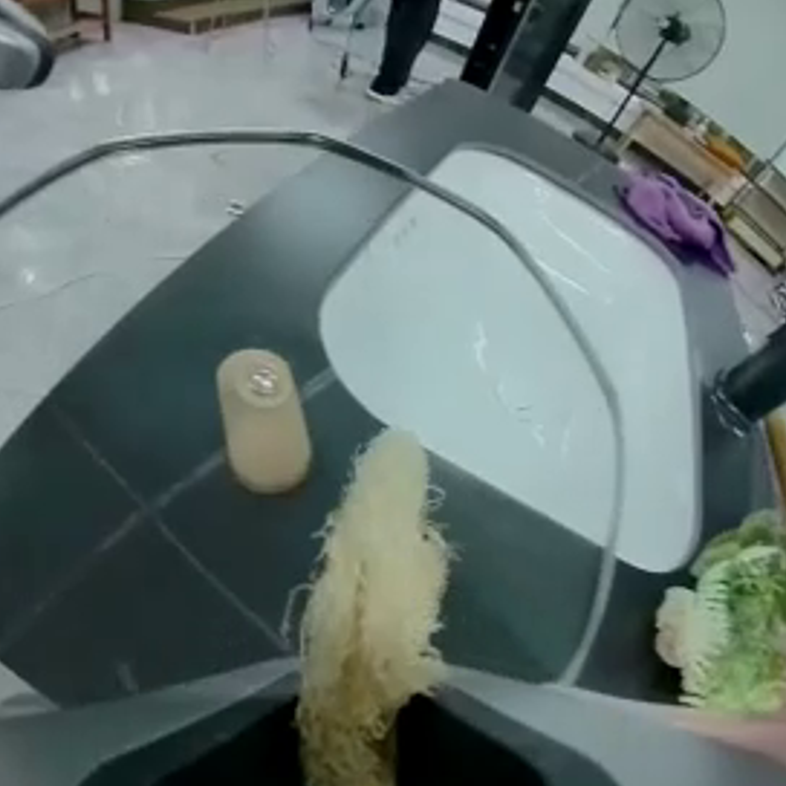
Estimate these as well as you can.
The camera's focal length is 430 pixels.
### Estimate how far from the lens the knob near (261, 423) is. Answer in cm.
18.4 centimeters

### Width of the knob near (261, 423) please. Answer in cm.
3.6 centimeters

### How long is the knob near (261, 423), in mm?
68 millimeters

